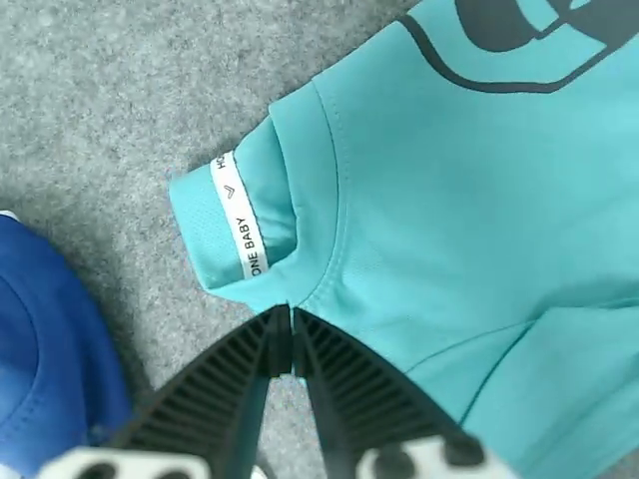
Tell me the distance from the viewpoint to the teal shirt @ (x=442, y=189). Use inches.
about 7.3 in

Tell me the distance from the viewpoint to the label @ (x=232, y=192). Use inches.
about 6.9 in

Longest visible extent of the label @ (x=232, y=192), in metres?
about 0.049 m

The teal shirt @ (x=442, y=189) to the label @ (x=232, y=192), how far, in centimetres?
about 8.6 cm

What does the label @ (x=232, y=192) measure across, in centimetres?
about 1.1 cm

